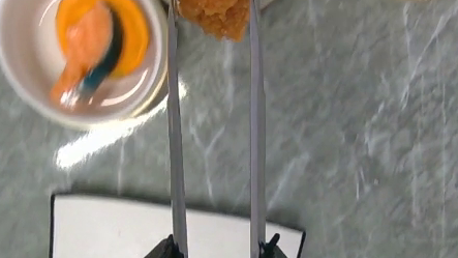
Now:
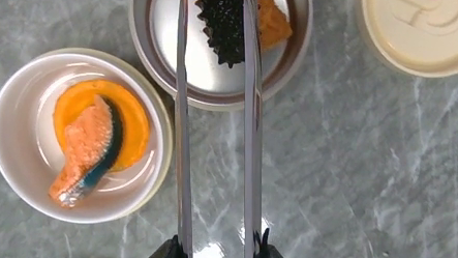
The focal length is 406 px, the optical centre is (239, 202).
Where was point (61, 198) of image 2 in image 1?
[62, 100]
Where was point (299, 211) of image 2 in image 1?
[292, 135]
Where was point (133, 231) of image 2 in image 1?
[131, 152]
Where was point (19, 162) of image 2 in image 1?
[21, 64]
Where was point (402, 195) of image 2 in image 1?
[392, 121]
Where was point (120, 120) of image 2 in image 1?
[120, 26]
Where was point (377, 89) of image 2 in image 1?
[368, 14]
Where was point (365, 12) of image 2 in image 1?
out of view
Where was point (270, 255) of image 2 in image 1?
on the gripper
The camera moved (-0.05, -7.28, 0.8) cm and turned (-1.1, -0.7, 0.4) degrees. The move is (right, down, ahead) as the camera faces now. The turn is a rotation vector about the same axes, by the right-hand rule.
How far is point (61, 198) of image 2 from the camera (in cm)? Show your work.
In image 1: (62, 100)
Lens distortion: small
Corrected for the turn = (62, 100) rotated by (1.1, 0.7, -0.4) degrees = (66, 93)
Disparity in y = 93 - 198 = -105 px
Pixels from centre = 93 - 202 = -109 px
Depth = (focal length * move down - pixels from centre * move ahead) / disparity = (406 * (-7.28) - (-109) * 0.8) / (-105) = (-2955.68 - (-87.2)) / (-105) = -2868.48 / (-105) = 27.3 cm
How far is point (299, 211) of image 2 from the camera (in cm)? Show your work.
In image 1: (292, 135)
Lens distortion: small
Corrected for the turn = (292, 135) rotated by (1.1, 0.7, -0.4) degrees = (297, 126)
Disparity in y = 126 - 211 = -85 px
Pixels from centre = 126 - 202 = -76 px
Depth = (focal length * move down - pixels from centre * move ahead) / disparity = (406 * (-7.28) - (-76) * 0.8) / (-85) = (-2955.68 - (-60.8)) / (-85) = -2894.88 / (-85) = 34.1 cm
